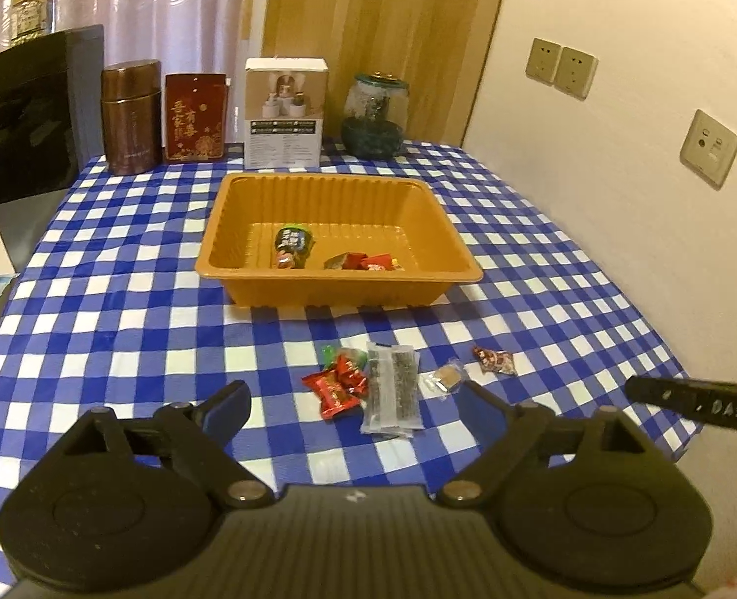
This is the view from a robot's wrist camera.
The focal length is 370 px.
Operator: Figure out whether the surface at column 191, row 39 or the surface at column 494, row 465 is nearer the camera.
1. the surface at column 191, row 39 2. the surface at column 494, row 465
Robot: 2
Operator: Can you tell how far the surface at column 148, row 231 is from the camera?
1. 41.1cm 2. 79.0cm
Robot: 1
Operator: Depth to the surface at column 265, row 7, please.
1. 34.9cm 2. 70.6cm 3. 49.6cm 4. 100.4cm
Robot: 3
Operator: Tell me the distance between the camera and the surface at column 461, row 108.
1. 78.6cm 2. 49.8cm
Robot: 1
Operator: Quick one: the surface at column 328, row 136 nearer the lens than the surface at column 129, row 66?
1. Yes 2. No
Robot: 2
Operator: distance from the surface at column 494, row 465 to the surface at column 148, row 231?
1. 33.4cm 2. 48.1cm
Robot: 2
